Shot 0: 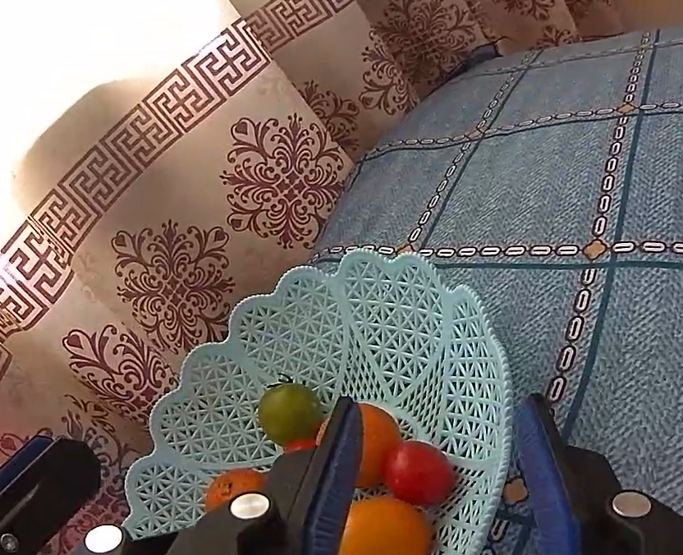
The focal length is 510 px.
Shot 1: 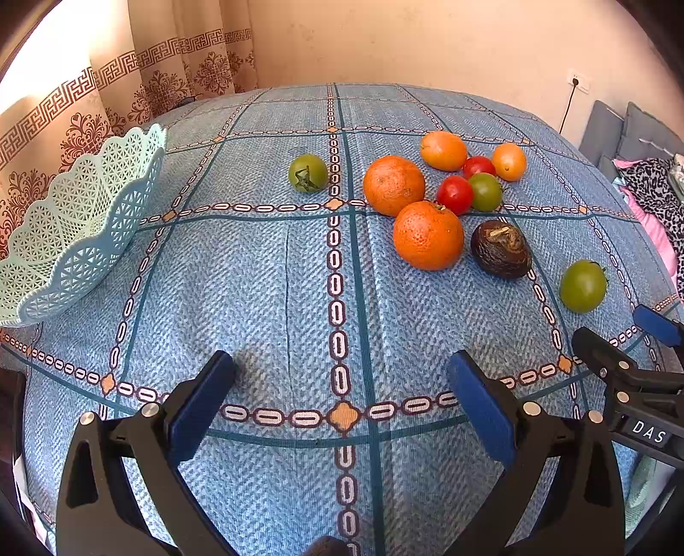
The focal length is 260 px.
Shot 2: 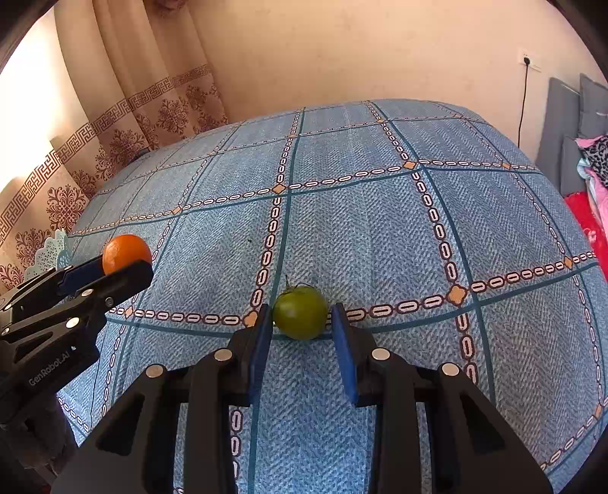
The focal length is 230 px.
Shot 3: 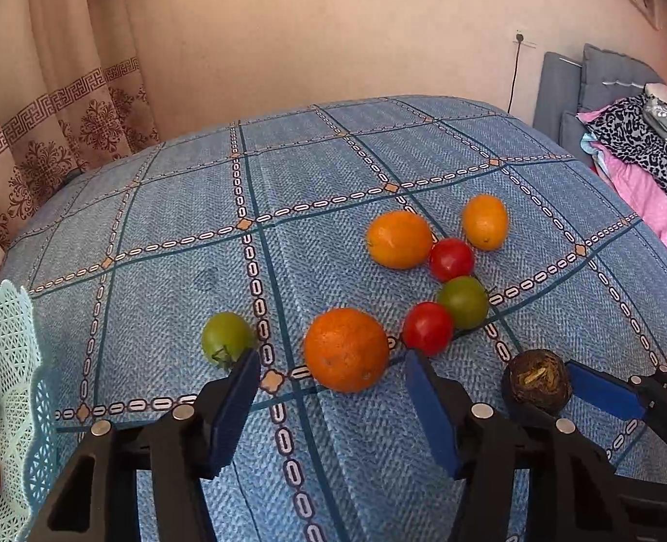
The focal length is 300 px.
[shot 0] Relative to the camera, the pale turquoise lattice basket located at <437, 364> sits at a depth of 22.9 centimetres.
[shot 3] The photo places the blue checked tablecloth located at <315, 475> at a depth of 11.1 centimetres.
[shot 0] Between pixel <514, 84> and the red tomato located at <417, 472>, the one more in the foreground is the red tomato located at <417, 472>.
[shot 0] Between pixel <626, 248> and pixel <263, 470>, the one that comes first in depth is pixel <626, 248>.
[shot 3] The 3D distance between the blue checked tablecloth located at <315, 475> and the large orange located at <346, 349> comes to 6.1 centimetres.
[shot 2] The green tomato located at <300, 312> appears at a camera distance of 10.8 centimetres.
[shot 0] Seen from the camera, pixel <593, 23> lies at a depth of 86.1 centimetres.
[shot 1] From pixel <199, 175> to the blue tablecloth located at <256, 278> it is 13.9 centimetres.
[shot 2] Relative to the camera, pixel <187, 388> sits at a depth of 6.1 centimetres.
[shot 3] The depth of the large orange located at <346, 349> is 12.2 centimetres.
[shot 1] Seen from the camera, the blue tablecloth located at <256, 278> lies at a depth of 13.8 centimetres.
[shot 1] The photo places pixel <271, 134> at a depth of 24.2 centimetres.
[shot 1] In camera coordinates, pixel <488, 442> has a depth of 6.4 centimetres.
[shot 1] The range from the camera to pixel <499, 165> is 19.0 centimetres.
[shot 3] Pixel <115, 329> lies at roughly 16.1 centimetres from the camera.
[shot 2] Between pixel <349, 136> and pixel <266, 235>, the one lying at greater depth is pixel <349, 136>.
